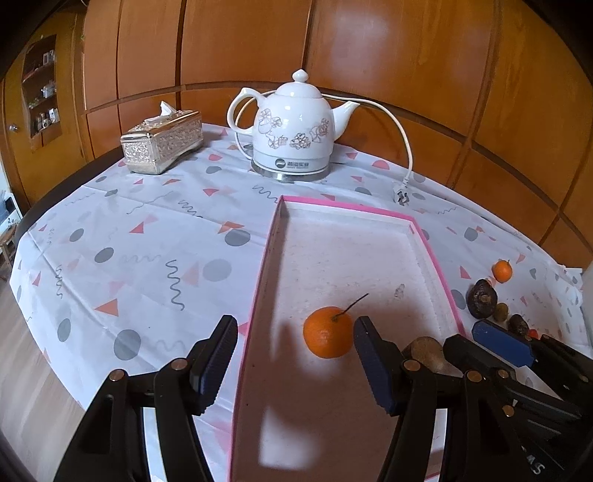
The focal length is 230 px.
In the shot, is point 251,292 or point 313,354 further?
point 251,292

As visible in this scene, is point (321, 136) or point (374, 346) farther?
point (321, 136)

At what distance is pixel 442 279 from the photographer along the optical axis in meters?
0.211

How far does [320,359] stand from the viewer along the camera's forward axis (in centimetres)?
16.8

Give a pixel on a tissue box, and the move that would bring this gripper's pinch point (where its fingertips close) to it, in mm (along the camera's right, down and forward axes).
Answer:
[163,143], offset (-257, -260, 223)

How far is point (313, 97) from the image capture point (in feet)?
1.016

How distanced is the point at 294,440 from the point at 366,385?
7.1cm

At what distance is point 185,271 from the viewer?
22.1cm

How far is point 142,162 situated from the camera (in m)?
0.362

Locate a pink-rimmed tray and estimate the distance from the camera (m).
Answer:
[264, 267], 0.200 m

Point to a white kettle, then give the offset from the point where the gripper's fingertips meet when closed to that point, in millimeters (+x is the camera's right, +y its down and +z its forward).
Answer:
(293, 130), offset (-1, -235, 188)

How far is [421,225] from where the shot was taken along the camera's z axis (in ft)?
1.054

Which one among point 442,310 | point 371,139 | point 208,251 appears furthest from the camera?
point 371,139

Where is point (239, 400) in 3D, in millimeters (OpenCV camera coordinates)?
(-36, 95, 127)

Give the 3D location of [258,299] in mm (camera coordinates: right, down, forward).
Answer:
(-29, 33, 181)

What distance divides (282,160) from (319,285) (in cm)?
23.6

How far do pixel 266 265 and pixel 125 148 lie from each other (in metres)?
0.437

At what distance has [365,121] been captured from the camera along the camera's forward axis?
0.409 meters

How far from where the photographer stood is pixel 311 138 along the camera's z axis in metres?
0.331

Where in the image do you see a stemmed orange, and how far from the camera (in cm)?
(328, 336), 15.1 cm

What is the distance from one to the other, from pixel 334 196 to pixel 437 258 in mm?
183
